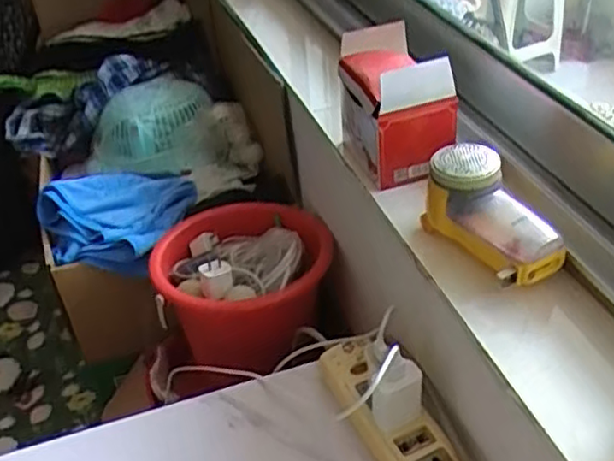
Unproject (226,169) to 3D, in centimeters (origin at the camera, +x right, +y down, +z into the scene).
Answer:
(-12.6, -9.5, 105.5)

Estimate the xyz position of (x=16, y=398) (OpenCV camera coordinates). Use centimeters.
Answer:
(-46.5, 27.0, 107.6)

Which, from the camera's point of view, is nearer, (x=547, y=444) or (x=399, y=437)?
(x=547, y=444)

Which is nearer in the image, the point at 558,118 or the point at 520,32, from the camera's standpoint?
the point at 558,118

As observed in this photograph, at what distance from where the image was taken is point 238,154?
1079mm

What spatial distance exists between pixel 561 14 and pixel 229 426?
2.519 meters

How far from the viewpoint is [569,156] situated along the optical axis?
0.679 meters

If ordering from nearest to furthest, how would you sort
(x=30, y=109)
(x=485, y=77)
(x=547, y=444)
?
(x=547, y=444) < (x=485, y=77) < (x=30, y=109)

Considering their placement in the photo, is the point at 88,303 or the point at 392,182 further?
the point at 88,303

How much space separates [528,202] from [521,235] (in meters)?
0.066

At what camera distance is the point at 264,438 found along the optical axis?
1.979 feet

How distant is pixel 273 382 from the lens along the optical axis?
25.76 inches

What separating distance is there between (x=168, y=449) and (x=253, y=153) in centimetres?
58.5

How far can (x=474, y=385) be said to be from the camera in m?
0.566

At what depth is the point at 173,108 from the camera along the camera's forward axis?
107.6cm

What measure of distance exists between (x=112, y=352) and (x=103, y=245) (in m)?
0.220

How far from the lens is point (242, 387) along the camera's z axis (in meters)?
0.654

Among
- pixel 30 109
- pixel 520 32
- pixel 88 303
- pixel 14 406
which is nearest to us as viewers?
pixel 88 303

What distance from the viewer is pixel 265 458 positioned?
58.4cm

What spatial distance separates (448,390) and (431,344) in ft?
0.138

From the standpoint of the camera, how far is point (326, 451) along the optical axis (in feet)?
1.875

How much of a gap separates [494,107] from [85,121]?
763 millimetres

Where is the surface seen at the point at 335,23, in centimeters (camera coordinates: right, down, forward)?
(4.2, -30.6, 100.3)
